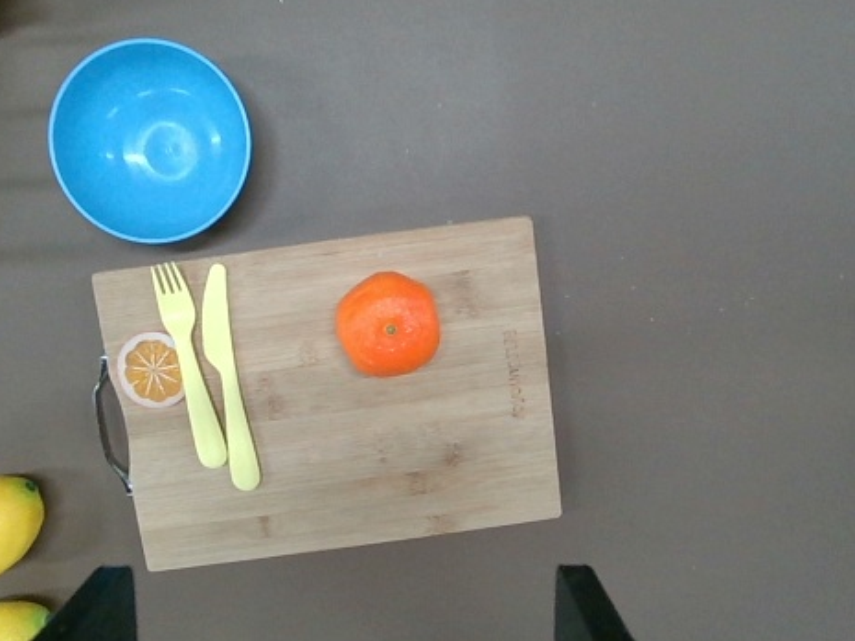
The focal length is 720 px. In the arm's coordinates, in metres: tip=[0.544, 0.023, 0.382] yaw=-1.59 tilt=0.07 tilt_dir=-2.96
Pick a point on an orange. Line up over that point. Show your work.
Orange: pixel (388, 318)
Spot straight below the gripper: (369, 331)
Gap right in the picture ≈ 0.013 m
Gap up in the picture ≈ 0.008 m
Picture right, in the arm's axes = (cos(yaw), sin(yaw)) = (cos(-1.59), sin(-1.59)) = (-0.019, -1.000)
Picture up, in the arm's axes = (-sin(yaw), cos(yaw)) = (1.000, -0.019)
Move = gap right × picture right + gap up × picture up = 0.013 × (-0.019, -1.000) + 0.008 × (1.000, -0.019) = (0.008, -0.013) m
New position = tip + move = (0.544, 0.023) + (0.008, -0.013) = (0.552, 0.010) m
Distance to move = √(0.008² + (-0.013)²) = 0.015 m
Lined up before the move (within 0.02 m)? 0.015 < 0.02, so yes
